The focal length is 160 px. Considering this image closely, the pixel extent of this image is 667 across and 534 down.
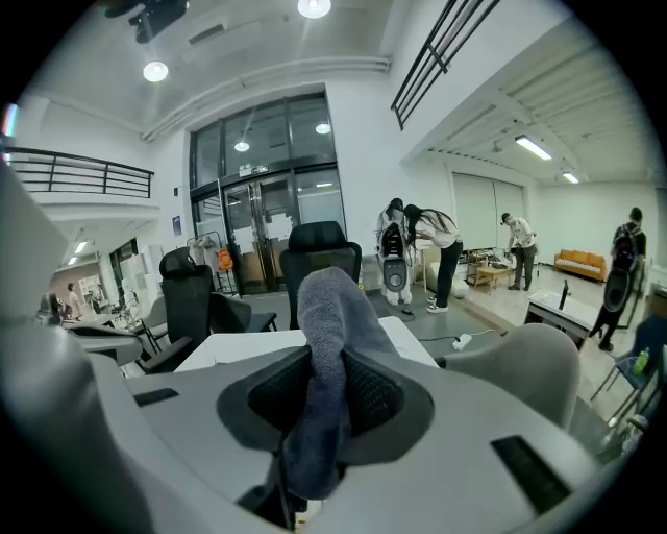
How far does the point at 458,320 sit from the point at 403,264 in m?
0.986

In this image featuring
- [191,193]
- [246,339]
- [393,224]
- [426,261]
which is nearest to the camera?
[246,339]

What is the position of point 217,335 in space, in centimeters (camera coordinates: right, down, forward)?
(-42.9, 24.8, 50.4)

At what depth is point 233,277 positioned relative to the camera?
3.225m

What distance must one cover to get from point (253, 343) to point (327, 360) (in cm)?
47.1

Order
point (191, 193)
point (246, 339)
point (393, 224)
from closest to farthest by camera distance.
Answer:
point (246, 339) → point (393, 224) → point (191, 193)

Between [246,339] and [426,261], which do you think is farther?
[426,261]

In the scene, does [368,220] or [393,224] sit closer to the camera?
[393,224]

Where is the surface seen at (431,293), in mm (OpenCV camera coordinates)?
(1665, 377, 2286)

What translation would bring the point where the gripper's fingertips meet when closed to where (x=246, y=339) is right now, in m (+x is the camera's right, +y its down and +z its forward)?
(-0.275, 0.181, 0.368)

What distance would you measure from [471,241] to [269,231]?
446.9 cm

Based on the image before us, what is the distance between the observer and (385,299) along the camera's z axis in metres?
2.391

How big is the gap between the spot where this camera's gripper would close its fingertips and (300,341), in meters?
0.387

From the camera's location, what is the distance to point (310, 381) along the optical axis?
0.091 meters

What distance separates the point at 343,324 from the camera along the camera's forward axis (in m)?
0.106

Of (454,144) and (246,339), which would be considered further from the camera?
(454,144)

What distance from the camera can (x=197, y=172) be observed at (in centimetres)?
284.4

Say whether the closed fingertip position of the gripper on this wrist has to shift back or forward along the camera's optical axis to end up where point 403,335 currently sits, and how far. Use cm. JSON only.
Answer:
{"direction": "forward", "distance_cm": 30.1}

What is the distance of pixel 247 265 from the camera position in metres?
3.245

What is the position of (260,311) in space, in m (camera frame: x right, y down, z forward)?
(-1.201, 0.707, 2.555)

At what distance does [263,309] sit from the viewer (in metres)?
2.631

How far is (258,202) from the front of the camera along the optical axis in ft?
9.717

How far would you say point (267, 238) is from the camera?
3117 mm

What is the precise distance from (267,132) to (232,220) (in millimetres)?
2099

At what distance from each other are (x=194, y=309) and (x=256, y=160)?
3398 millimetres

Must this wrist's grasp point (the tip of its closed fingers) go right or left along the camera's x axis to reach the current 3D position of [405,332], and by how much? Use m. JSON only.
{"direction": "right", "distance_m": 0.230}

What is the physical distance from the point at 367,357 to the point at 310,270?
883 mm
